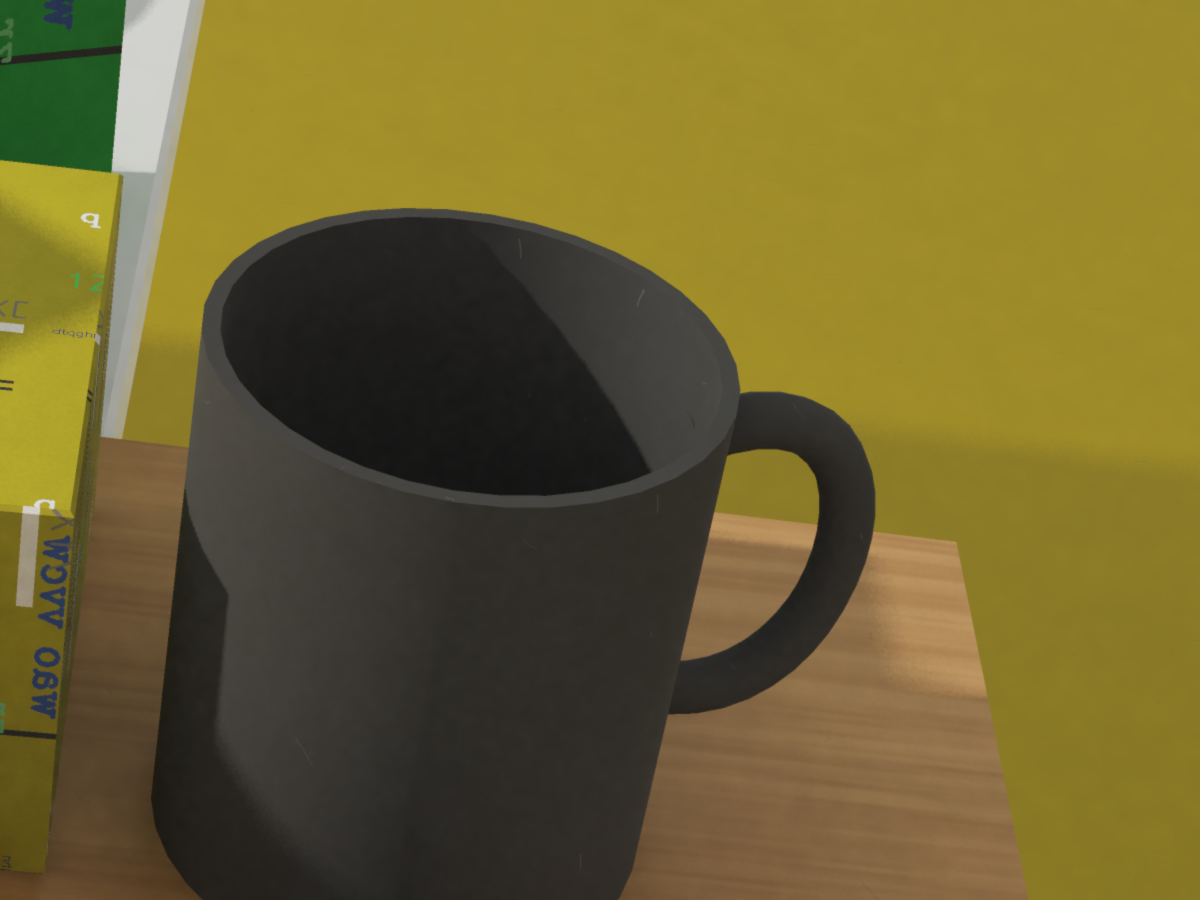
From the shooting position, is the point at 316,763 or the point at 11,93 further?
the point at 11,93

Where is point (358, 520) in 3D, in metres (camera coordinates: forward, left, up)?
(0.458, 0.037, -0.011)

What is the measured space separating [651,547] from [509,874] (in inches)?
2.57

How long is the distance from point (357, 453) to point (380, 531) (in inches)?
3.54

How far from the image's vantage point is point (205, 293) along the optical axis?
2169 millimetres

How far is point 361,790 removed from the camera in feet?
1.593

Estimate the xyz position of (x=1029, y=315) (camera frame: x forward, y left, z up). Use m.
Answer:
(2.338, -0.332, 0.104)

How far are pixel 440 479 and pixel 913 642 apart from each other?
114 mm

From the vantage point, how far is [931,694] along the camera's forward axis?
598 mm

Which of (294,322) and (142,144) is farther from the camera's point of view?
(142,144)

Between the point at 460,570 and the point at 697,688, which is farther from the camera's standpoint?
the point at 697,688

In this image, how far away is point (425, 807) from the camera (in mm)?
487

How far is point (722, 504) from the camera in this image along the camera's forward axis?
2056 millimetres

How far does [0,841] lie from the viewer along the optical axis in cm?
50.9

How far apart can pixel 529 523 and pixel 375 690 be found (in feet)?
0.132

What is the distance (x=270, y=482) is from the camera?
18.28 inches

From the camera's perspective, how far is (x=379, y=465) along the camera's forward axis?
55.0cm

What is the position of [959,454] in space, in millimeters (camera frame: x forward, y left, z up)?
(2158, -257, -3)

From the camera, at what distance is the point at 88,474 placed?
531 mm

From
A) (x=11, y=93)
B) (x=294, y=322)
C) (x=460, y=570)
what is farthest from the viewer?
(x=11, y=93)

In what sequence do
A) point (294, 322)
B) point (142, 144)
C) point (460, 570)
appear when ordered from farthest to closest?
1. point (142, 144)
2. point (294, 322)
3. point (460, 570)

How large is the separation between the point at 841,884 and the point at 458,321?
0.123m

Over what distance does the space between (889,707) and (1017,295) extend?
1.798 meters
